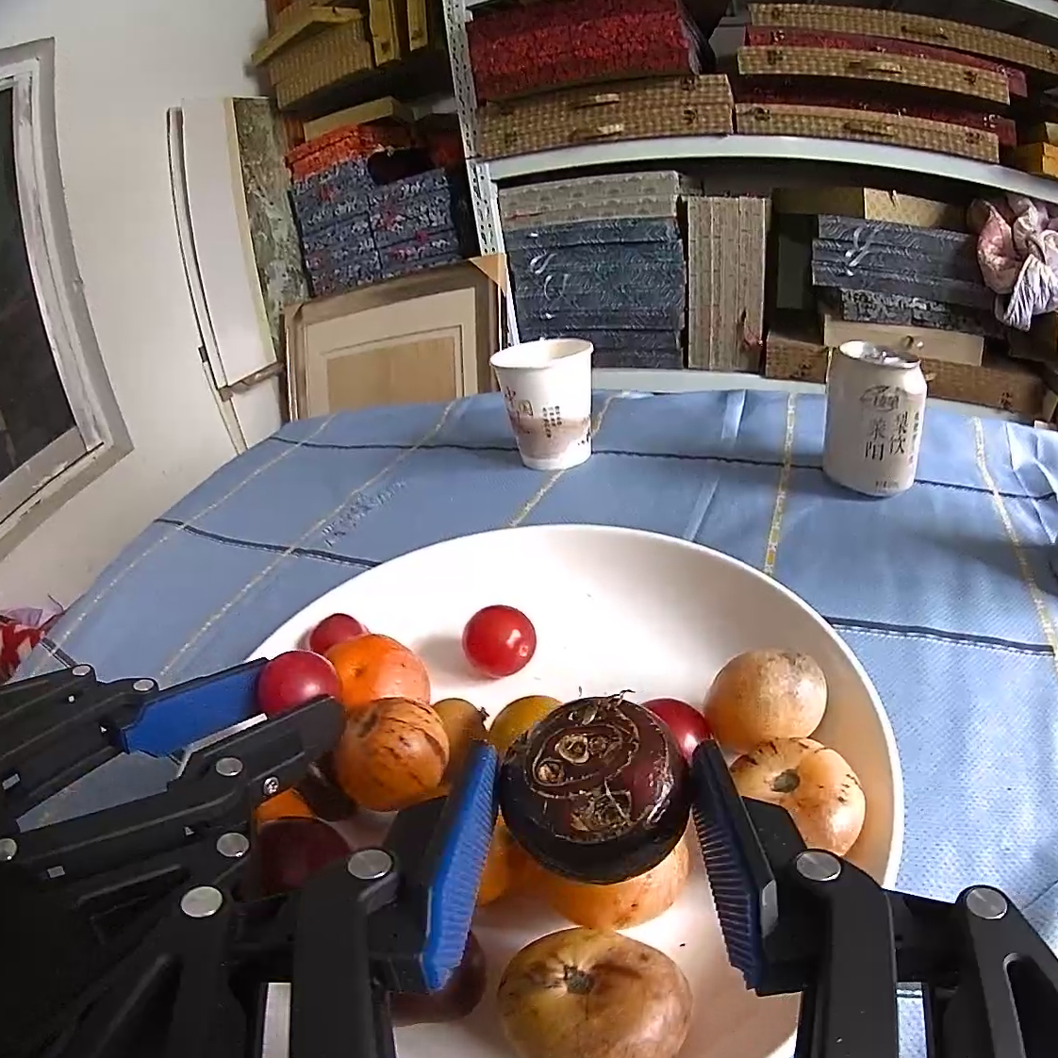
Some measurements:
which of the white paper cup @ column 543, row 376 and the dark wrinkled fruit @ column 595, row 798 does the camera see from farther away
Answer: The white paper cup.
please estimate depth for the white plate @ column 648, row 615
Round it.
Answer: About 26 centimeters.
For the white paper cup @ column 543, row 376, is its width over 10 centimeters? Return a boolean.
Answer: False
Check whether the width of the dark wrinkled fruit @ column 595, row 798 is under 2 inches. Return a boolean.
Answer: True
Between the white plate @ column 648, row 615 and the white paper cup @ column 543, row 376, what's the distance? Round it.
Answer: About 20 centimeters.
